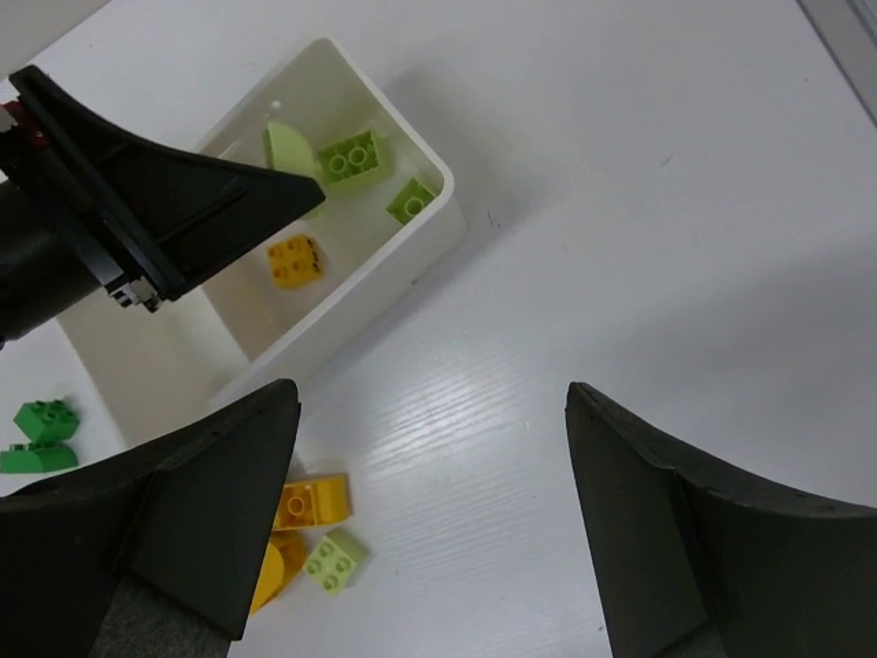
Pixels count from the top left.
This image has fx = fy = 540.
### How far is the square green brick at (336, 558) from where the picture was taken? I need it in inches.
about 14.7 in

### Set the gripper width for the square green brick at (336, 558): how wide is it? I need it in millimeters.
about 32 mm

